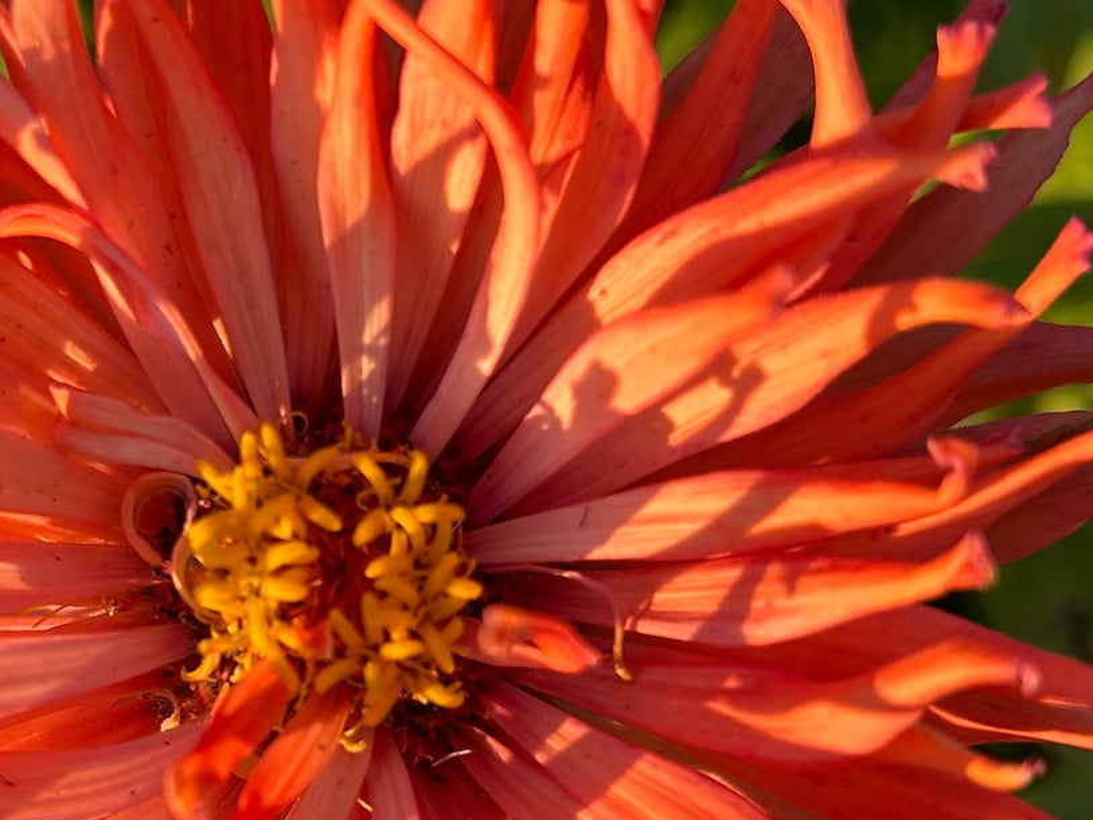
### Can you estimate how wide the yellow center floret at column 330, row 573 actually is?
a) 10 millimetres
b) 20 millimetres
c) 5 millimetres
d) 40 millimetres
b

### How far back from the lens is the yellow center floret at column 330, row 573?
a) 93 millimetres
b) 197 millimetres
b

